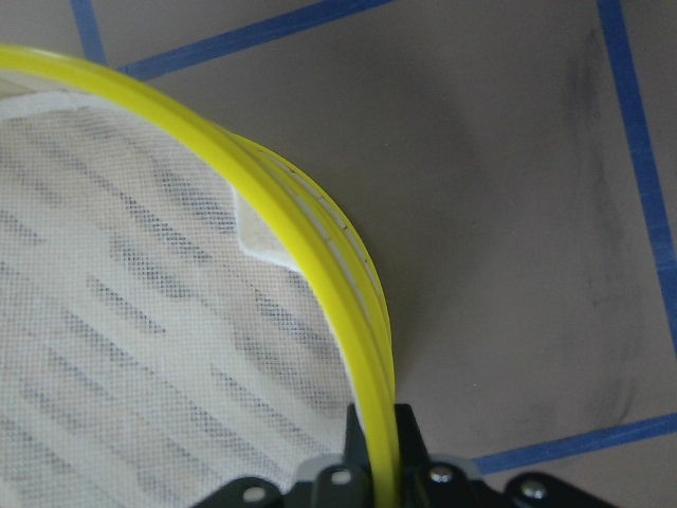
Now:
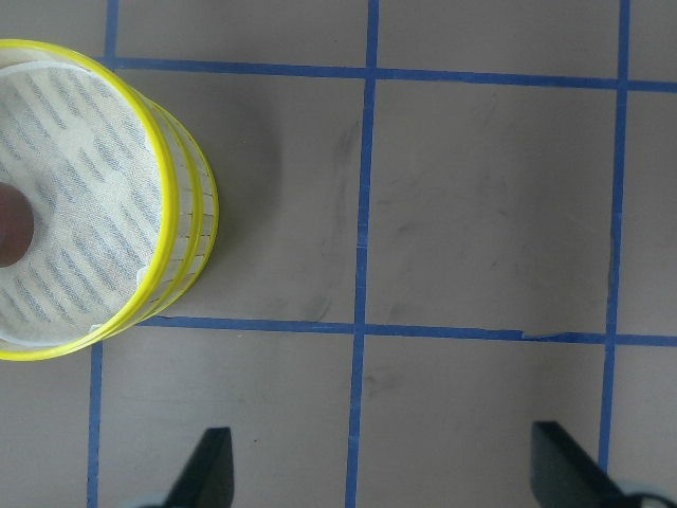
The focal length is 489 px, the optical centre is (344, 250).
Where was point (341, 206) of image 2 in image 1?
[605, 204]
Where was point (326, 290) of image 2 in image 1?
[619, 365]
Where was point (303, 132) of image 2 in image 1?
[491, 88]
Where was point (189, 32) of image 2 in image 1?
out of view
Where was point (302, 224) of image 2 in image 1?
[539, 260]
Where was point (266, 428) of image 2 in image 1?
out of view
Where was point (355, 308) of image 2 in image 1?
out of view
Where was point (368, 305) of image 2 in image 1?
out of view
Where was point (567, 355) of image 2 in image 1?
out of view
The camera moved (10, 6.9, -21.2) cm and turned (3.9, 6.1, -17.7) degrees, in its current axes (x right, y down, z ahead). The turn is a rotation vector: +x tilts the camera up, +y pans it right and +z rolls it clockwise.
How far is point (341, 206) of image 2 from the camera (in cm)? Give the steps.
Match in image 1: (605, 204)
Lens distortion: small
Without the rotation = (605, 204) rotated by (-3.9, -6.1, 17.7) degrees = (539, 308)
Disparity in x = 539 − 341 = 198 px
Pixels from centre = 539 − 344 = 195 px
Depth = (focal length × move right − pixels from centre × move ahead) ÷ disparity = (489 × 10 − 195 × (-21.2)) ÷ 198 = (4890 − (-4134)) ÷ 198 = 9024 ÷ 198 = 45.6 cm
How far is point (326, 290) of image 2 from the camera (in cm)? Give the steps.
Match in image 1: (619, 365)
Lens distortion: small
Without the rotation = (619, 365) rotated by (-3.9, -6.1, 17.7) degrees = (510, 463)
Disparity in x = 510 − 326 = 184 px
Pixels from centre = 510 − 344 = 166 px
Depth = (focal length × move right − pixels from centre × move ahead) ÷ disparity = (489 × 10 − 166 × (-21.2)) ÷ 184 = (4890 − (-3519.2)) ÷ 184 = 8409.2 ÷ 184 = 45.7 cm
